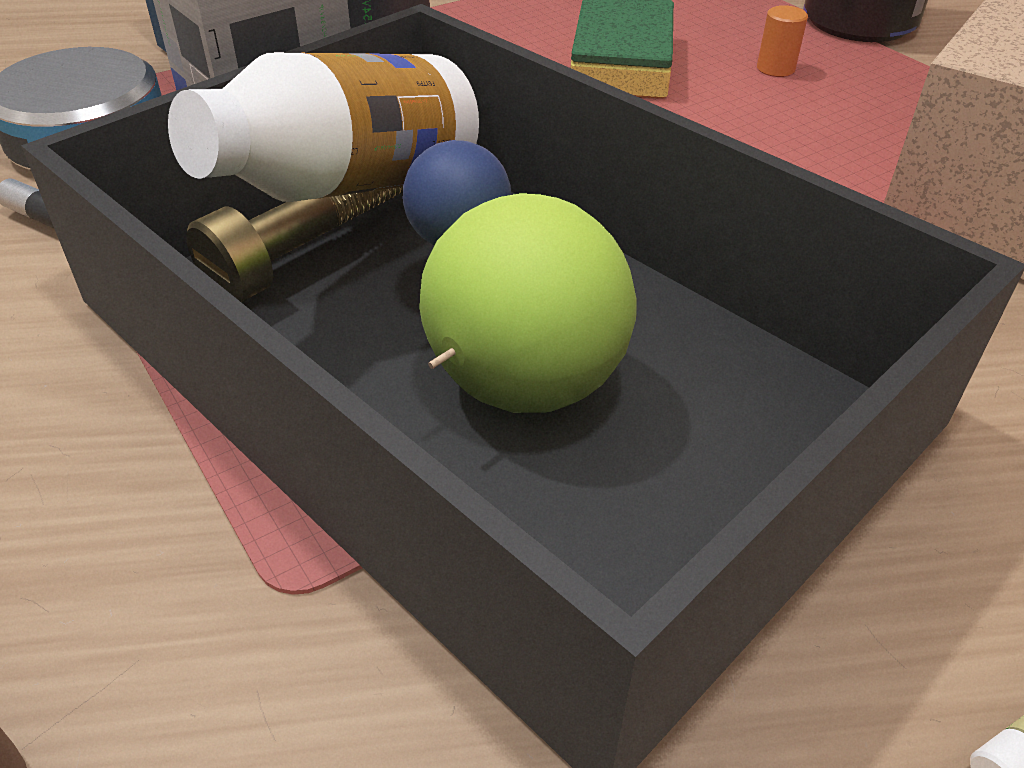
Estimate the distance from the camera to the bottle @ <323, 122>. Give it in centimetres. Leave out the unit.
32.9
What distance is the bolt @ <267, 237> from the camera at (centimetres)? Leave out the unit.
38.5
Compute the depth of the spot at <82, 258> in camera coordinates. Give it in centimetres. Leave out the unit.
36.2
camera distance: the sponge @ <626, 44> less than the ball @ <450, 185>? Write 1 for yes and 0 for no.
0
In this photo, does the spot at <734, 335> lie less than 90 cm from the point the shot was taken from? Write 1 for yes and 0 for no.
1
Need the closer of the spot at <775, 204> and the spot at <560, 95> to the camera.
spot at <775, 204>
